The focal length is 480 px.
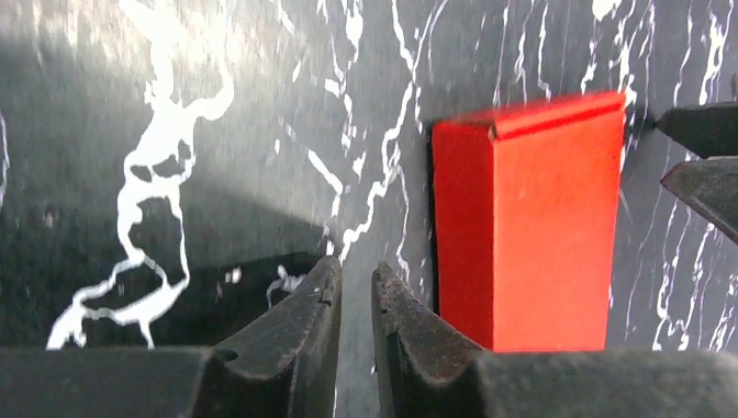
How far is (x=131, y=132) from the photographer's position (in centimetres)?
11.3

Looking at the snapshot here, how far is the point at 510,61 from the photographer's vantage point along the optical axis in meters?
0.185

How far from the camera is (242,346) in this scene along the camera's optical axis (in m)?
0.080

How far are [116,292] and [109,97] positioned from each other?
49mm

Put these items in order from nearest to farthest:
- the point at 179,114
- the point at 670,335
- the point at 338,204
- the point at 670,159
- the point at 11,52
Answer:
the point at 11,52 → the point at 179,114 → the point at 338,204 → the point at 670,159 → the point at 670,335

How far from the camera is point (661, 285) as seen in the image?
1.045ft

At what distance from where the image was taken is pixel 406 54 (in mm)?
156

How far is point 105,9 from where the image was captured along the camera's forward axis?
105mm

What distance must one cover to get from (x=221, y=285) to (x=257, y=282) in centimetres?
1.1

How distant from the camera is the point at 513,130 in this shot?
0.157 metres

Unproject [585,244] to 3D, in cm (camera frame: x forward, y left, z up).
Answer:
(19.7, -9.0, -1.5)

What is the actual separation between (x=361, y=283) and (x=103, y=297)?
80 mm

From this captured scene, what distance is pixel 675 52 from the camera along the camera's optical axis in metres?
0.261

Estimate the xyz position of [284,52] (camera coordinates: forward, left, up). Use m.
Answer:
(0.132, 0.023, 0.044)

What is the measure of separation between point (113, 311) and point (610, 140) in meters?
0.186

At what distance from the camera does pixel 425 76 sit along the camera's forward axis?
0.163 metres

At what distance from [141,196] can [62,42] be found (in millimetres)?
38

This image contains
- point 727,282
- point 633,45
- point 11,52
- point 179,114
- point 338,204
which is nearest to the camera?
point 11,52

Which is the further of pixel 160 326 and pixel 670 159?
pixel 670 159

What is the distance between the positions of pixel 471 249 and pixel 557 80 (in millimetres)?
91

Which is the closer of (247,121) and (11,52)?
(11,52)

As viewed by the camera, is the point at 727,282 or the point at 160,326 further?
the point at 727,282

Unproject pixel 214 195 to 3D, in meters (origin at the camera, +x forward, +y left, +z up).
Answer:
(0.129, 0.042, 0.004)
